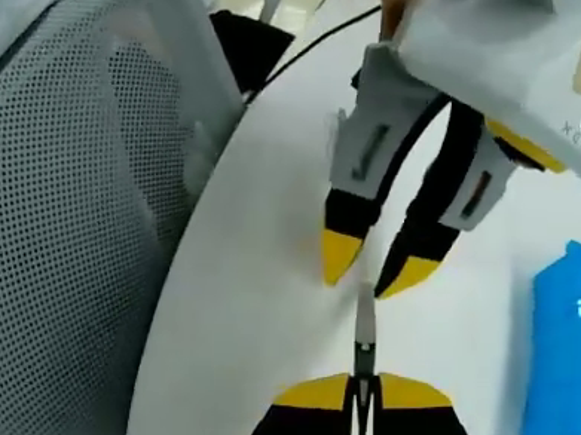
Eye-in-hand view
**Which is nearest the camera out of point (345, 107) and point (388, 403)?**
point (388, 403)

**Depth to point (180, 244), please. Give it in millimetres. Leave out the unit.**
204

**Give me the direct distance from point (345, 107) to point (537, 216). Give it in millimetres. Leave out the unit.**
223

